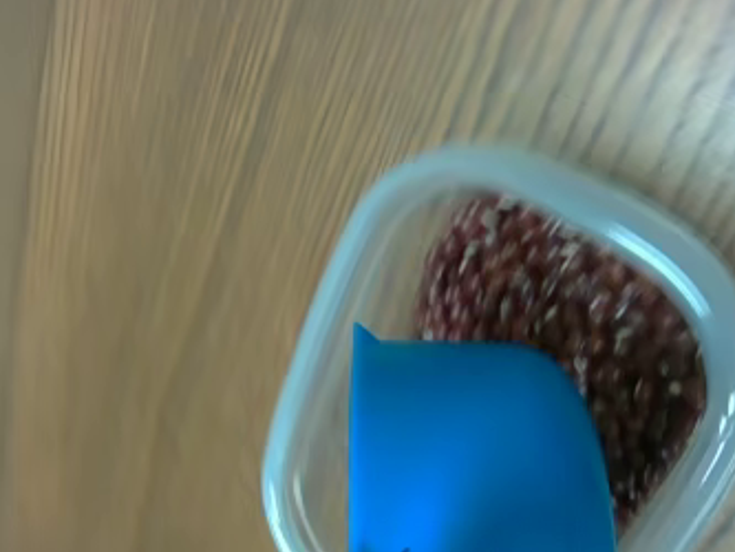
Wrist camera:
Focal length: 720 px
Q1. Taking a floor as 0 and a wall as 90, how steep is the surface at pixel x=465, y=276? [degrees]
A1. approximately 4 degrees

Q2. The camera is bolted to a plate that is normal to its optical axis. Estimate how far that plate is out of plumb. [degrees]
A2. approximately 53 degrees

